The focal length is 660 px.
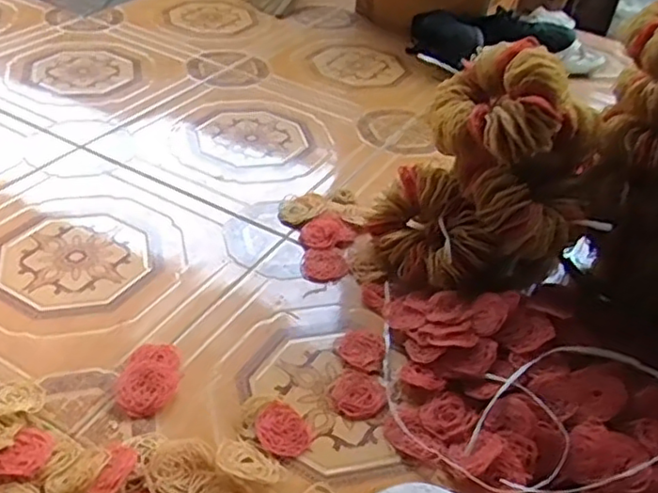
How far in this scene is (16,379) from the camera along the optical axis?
0.717 metres

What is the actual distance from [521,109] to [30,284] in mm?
634

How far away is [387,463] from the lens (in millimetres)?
671

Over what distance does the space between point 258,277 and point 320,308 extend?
9.5 cm

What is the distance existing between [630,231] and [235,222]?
0.528m

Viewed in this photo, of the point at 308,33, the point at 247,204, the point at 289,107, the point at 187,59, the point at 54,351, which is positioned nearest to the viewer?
the point at 54,351

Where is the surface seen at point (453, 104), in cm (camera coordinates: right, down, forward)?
(15.2, -17.3, 80.9)

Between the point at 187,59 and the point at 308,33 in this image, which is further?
the point at 308,33

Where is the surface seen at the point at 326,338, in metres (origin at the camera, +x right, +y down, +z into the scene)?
(-0.003, 0.111, 0.800)

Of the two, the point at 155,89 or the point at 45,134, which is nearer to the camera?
the point at 45,134

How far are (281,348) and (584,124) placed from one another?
0.460 m

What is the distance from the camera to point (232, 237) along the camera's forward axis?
3.094ft

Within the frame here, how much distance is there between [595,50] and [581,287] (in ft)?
2.698

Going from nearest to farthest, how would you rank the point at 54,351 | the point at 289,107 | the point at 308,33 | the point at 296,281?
the point at 54,351, the point at 296,281, the point at 289,107, the point at 308,33

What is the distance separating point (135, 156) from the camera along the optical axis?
108.5 cm

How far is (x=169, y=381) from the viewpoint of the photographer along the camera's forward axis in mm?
721

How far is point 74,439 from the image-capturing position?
26.22 inches

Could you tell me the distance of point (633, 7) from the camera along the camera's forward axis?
2.215m

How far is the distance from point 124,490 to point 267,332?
24.9 cm

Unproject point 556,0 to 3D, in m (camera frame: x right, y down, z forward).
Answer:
(0.572, -0.616, 1.662)

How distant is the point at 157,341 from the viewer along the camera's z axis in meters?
0.768

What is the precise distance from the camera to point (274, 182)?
1.046 meters

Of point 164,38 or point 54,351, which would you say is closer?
point 54,351
